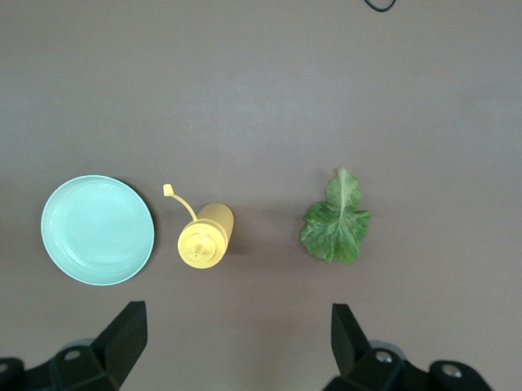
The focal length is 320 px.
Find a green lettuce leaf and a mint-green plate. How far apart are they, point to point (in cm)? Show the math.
Green lettuce leaf: pixel (334, 230), depth ≈ 55.2 cm
Mint-green plate: pixel (96, 221), depth ≈ 56.1 cm
Offset in the image plane ≈ 42.3 cm
Depth offset = 56.1 - 55.2 = 0.9 cm
Distance = √(offset in the image plane² + depth offset²) = √(42.3² + 0.9²) = 42.3 cm
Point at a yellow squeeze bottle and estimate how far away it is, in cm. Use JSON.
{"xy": [204, 239], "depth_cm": 39.5}
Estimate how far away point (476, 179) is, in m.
0.552
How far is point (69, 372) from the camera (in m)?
0.098
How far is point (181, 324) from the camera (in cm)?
59.6
